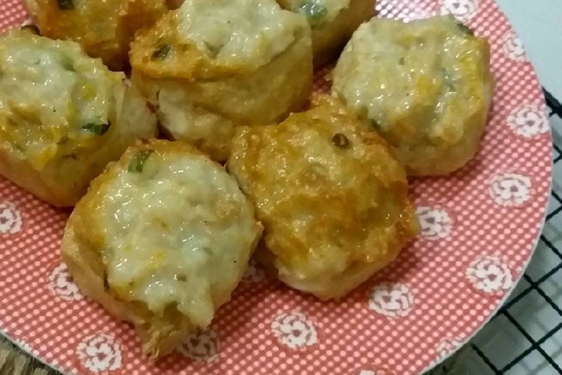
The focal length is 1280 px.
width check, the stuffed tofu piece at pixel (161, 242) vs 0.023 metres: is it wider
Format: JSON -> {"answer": true}
